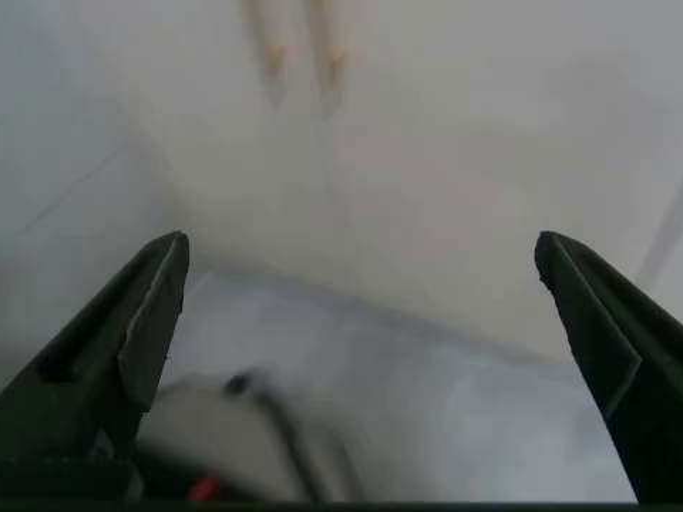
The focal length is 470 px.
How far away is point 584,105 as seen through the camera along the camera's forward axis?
0.450m

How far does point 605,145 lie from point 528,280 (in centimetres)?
25.3

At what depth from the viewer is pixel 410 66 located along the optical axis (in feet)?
1.610

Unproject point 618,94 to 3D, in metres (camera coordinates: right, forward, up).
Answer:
(0.250, 0.428, 0.146)

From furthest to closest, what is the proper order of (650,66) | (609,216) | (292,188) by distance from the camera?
(292,188)
(609,216)
(650,66)

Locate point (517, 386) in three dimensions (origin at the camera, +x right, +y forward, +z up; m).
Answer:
(0.296, 0.798, -0.220)

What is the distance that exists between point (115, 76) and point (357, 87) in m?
0.405

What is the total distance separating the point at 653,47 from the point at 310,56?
33.0 cm

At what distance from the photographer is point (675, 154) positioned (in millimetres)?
450

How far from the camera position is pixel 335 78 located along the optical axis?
0.543 metres

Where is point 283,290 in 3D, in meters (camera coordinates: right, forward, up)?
(-0.125, 1.010, -0.075)

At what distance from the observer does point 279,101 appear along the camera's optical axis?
0.602m

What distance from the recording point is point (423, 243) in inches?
28.01

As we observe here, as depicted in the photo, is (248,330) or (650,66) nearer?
(650,66)

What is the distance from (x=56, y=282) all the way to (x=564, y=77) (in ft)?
2.702

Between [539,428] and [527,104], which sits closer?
[527,104]

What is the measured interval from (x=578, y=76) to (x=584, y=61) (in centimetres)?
1.4

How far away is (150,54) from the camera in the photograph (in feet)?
2.086

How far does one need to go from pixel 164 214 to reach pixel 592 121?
0.809 metres

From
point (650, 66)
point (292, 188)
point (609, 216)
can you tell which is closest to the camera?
point (650, 66)

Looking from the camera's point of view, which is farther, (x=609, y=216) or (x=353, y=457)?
(x=353, y=457)

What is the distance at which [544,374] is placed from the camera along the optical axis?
31.53 inches

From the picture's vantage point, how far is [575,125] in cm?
47.0
